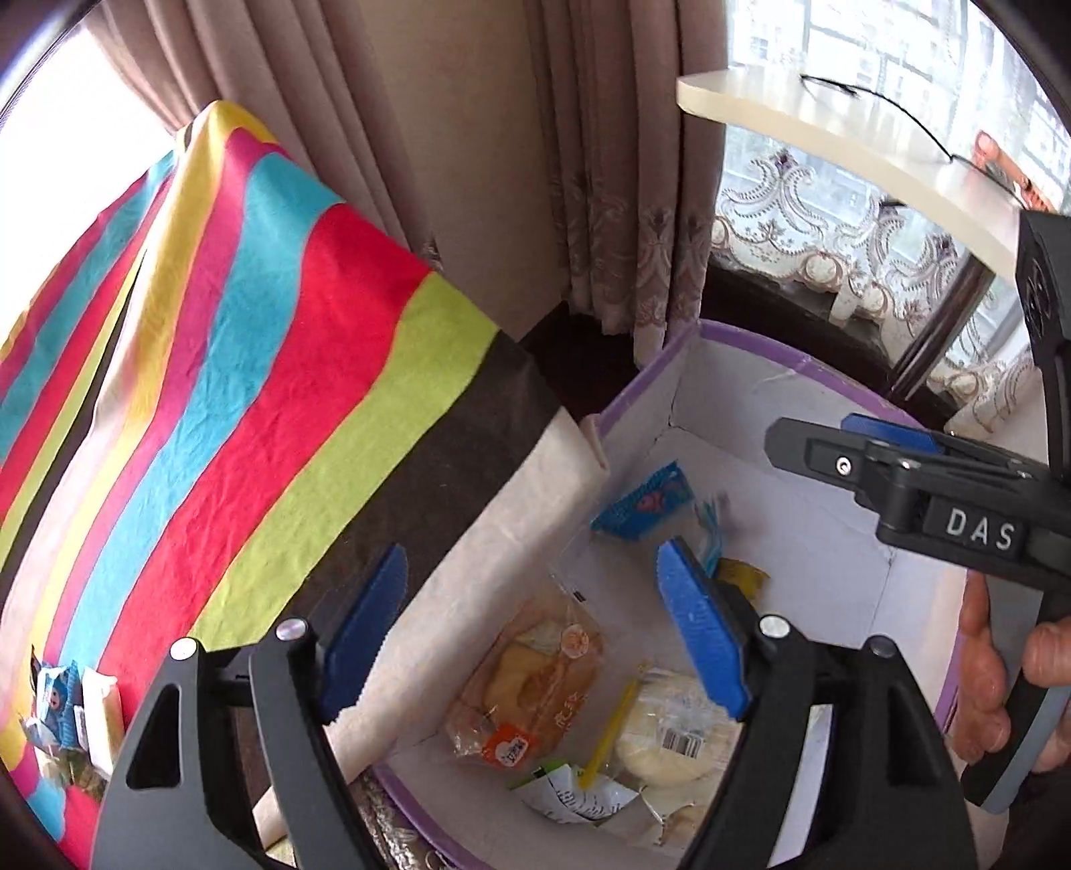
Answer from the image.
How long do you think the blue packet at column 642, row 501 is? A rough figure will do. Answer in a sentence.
The length of the blue packet at column 642, row 501 is about 64 millimeters.
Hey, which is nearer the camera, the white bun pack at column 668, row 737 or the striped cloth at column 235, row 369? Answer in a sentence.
Weighing the white bun pack at column 668, row 737 against the striped cloth at column 235, row 369 for camera distance, the nearer is the white bun pack.
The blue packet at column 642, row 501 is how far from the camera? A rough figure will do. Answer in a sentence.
Relative to the camera, the blue packet at column 642, row 501 sits at a depth of 263 millimeters.
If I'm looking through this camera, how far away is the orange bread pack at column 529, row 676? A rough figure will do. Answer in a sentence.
The distance between the lens and the orange bread pack at column 529, row 676 is 195 millimeters.
